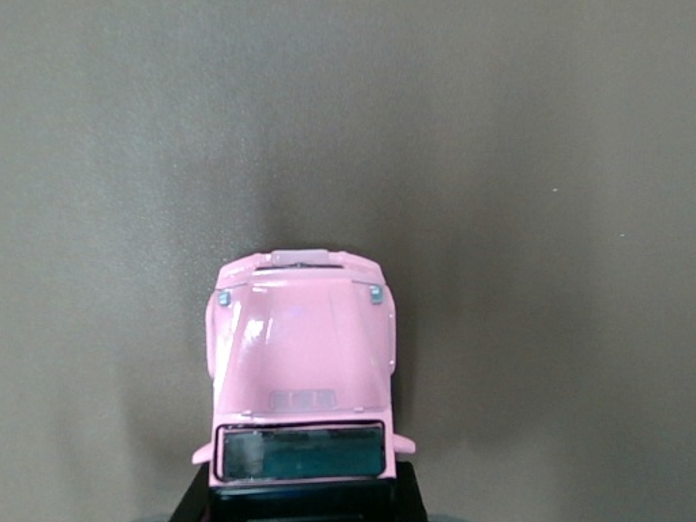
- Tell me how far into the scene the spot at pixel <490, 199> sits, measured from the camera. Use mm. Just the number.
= 162
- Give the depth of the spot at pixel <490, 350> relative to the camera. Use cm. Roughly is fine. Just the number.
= 17
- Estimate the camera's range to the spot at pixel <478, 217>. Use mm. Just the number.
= 162
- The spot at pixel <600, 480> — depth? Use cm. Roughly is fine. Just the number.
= 18
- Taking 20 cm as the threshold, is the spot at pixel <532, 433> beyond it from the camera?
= no
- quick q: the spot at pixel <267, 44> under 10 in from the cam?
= yes
